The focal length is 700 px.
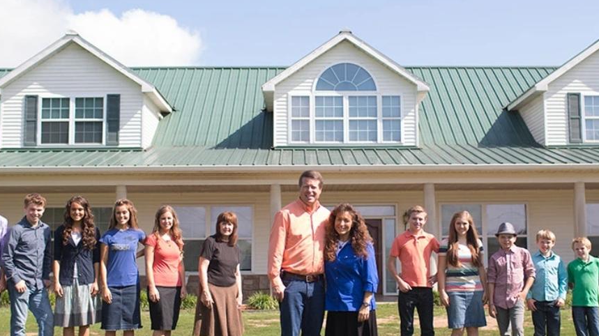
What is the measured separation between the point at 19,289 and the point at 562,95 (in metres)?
14.2

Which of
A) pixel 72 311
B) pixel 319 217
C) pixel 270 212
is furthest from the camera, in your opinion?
pixel 270 212

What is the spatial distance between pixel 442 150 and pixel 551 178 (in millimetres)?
2721

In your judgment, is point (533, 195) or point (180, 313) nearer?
point (180, 313)

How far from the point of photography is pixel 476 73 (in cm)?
2138

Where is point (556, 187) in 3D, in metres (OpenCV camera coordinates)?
(6.42, 0.48, 17.31)

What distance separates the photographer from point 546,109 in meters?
17.4

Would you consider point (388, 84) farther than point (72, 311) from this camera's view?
Yes

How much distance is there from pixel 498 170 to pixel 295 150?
15.6 feet

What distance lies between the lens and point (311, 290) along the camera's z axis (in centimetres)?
595

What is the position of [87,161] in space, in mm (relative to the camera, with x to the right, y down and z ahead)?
(-4761, -144, 15914)

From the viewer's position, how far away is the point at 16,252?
24.1 feet

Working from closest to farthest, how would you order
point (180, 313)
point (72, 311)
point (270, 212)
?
point (72, 311)
point (180, 313)
point (270, 212)

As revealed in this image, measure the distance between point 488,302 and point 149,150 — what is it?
37.4ft

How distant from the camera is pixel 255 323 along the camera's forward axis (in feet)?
38.7

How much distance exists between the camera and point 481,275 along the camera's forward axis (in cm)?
764

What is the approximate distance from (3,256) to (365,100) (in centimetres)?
1133

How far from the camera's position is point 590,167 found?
15294mm

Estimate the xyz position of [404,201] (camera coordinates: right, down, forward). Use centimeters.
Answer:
(268, 84, 1770)

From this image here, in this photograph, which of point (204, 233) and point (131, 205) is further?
point (204, 233)

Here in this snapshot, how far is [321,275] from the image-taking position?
6.00 metres

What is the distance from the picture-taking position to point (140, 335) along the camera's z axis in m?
10.2

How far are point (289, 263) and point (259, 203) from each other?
11707 millimetres
